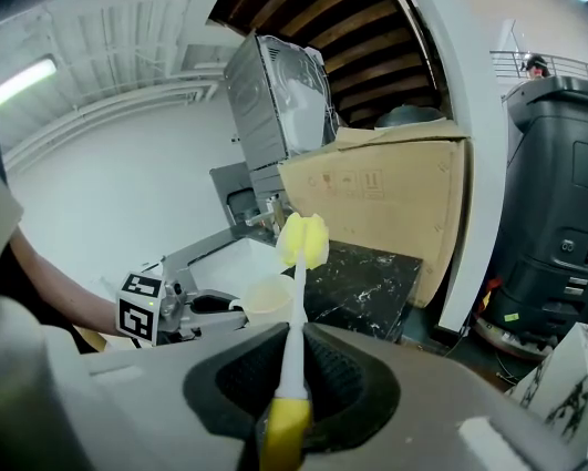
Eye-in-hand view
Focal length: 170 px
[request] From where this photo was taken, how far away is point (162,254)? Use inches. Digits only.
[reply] 77.0
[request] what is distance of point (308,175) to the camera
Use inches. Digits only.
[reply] 18.3
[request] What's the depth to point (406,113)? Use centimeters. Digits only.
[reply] 81.2
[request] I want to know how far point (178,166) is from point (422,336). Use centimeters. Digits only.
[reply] 294.8
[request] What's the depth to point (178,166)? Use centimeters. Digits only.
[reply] 196.3
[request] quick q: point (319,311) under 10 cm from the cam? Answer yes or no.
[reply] No
